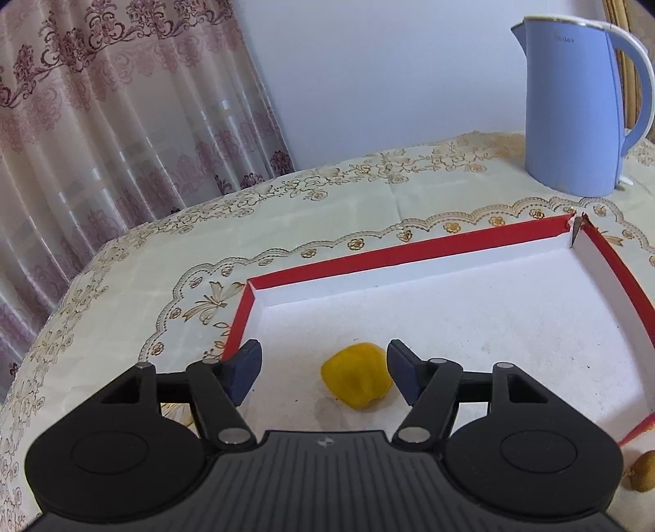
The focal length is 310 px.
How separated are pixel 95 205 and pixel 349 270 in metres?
0.823

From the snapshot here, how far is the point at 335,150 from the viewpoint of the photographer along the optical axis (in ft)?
3.885

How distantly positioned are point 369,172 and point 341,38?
0.770m

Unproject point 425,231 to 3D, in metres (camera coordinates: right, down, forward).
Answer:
(0.105, -0.043, 0.308)

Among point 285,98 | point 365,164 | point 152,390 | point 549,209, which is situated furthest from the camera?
point 285,98

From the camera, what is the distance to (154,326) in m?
0.320

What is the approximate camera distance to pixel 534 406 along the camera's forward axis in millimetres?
60

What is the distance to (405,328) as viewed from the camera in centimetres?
22.4

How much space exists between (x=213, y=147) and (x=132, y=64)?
0.452 meters

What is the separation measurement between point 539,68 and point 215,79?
3.515 ft

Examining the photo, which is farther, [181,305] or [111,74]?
[111,74]

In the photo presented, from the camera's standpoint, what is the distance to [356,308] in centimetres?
25.3

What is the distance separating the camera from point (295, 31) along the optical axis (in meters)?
0.871

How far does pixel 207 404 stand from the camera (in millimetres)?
71

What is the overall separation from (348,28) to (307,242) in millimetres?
939

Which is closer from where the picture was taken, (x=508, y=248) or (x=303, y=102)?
(x=508, y=248)

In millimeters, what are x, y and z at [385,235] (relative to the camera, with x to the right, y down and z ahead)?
(64, -39, 322)

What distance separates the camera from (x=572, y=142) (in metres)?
0.256

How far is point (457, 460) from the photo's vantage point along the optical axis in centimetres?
5.0

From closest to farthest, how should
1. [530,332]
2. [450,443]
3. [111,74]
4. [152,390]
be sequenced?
[450,443] → [152,390] → [530,332] → [111,74]

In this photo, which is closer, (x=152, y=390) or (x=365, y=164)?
(x=152, y=390)

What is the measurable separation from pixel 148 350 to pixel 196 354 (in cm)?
7.5

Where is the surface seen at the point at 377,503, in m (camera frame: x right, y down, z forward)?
(0.009, 0.041, 0.042)
